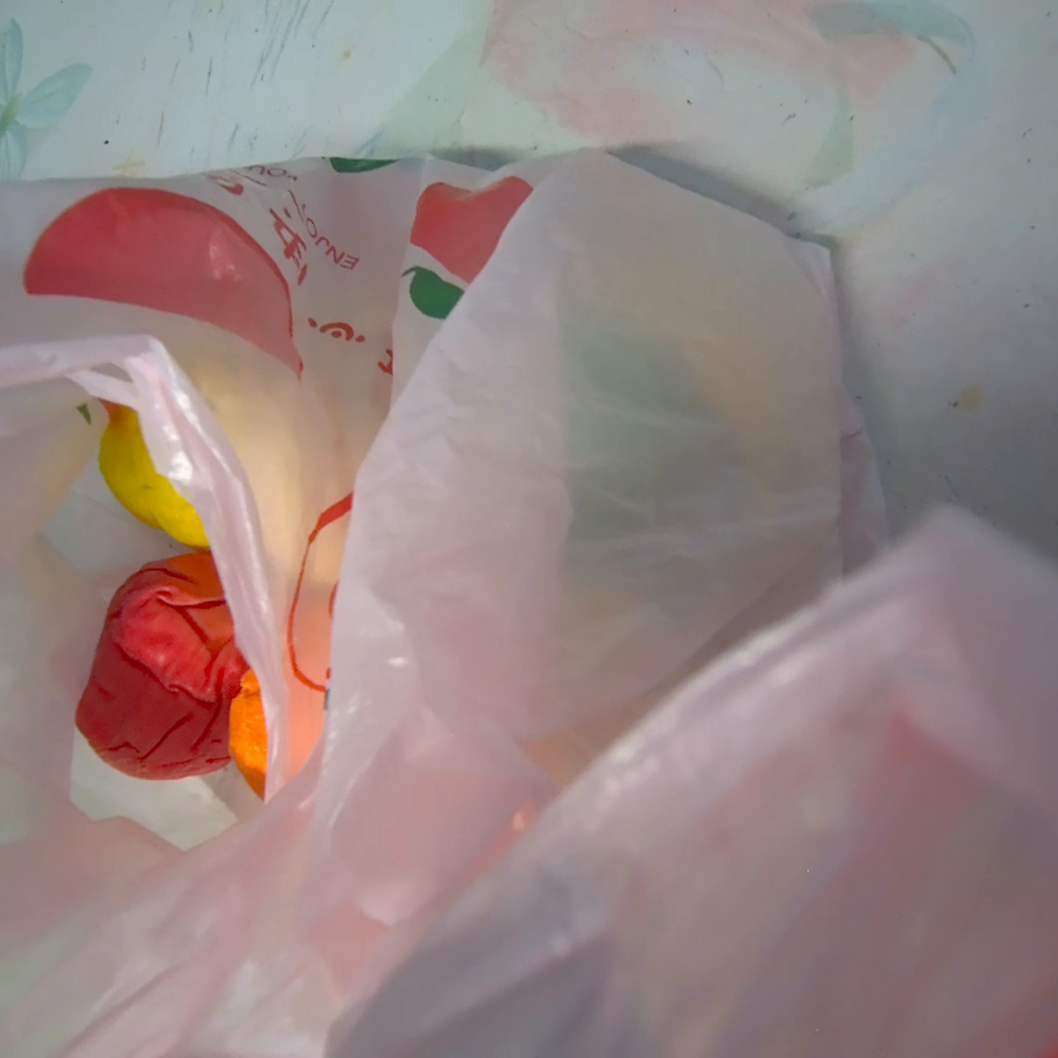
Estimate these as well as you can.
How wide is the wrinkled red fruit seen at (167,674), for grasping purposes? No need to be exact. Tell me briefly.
5 cm wide.
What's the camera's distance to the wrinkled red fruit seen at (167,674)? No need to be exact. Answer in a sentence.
I'd say 20 cm.
